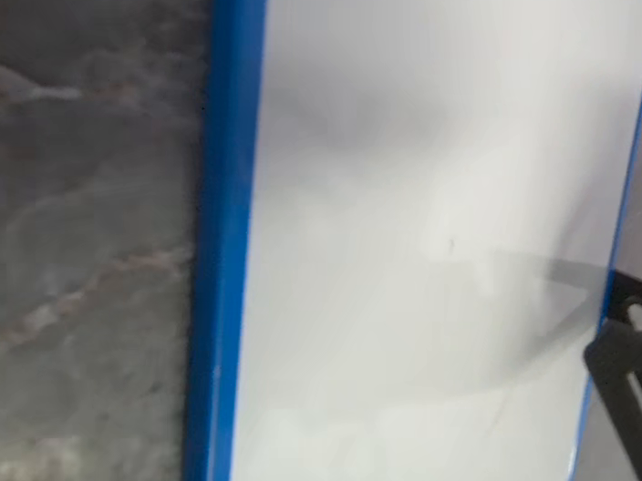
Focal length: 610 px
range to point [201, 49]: 9 centimeters
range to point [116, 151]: 9 centimeters
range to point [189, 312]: 10 centimeters
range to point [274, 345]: 11 centimeters
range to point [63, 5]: 8 centimeters
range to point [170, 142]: 9 centimeters
